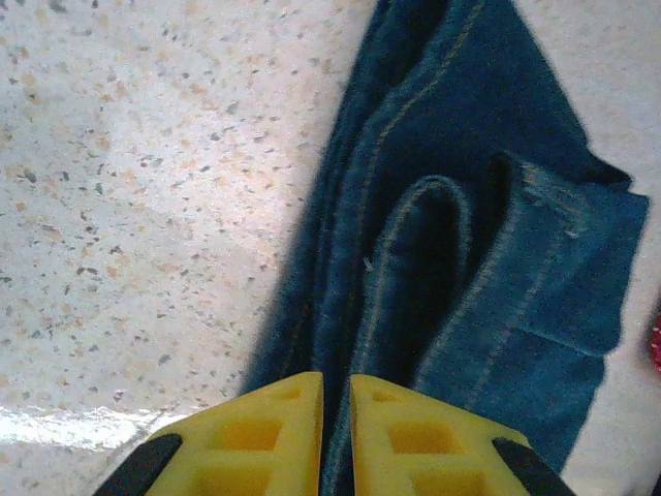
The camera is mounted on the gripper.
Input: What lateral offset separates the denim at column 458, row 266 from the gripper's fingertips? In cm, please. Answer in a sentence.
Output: The lateral shift required before the jaws line up with the denim at column 458, row 266 is 4.4 cm right.
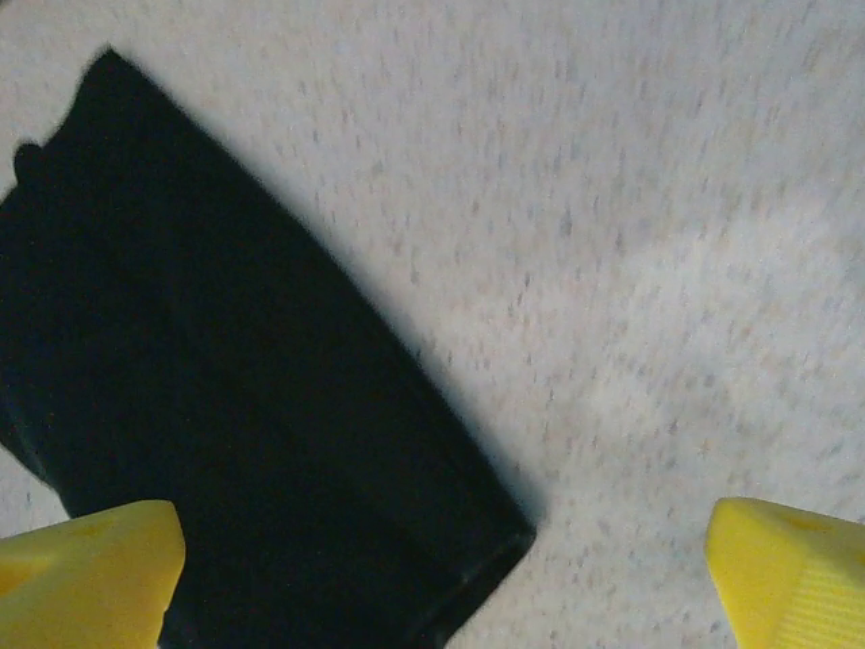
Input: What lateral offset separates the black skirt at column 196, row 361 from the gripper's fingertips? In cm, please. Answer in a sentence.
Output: The lateral shift required before the jaws line up with the black skirt at column 196, row 361 is 13.3 cm left.
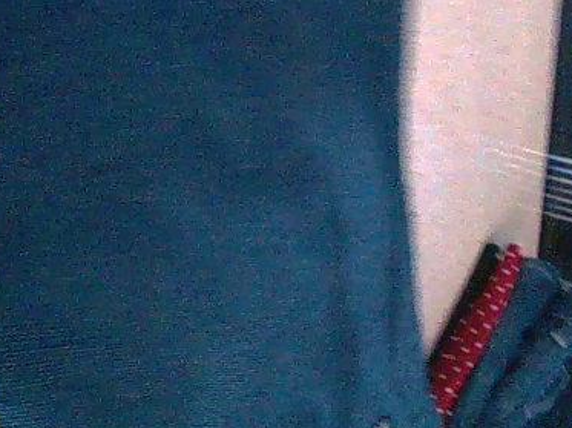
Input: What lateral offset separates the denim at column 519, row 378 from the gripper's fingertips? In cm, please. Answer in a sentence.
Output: The lateral shift required before the jaws line up with the denim at column 519, row 378 is 18.8 cm right.
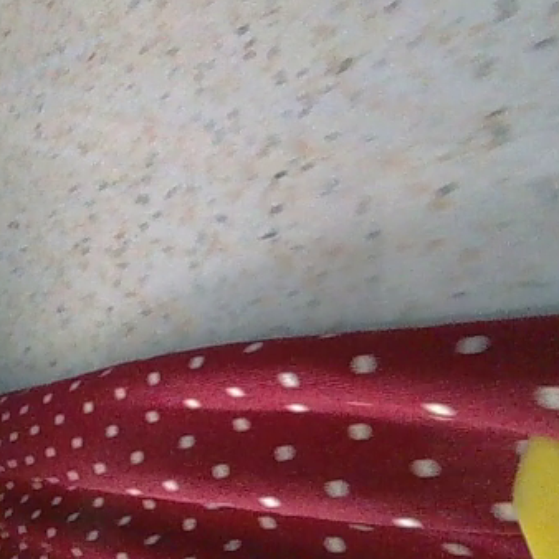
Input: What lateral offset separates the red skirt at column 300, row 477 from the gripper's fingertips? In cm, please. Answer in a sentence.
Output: The lateral shift required before the jaws line up with the red skirt at column 300, row 477 is 2.1 cm right.
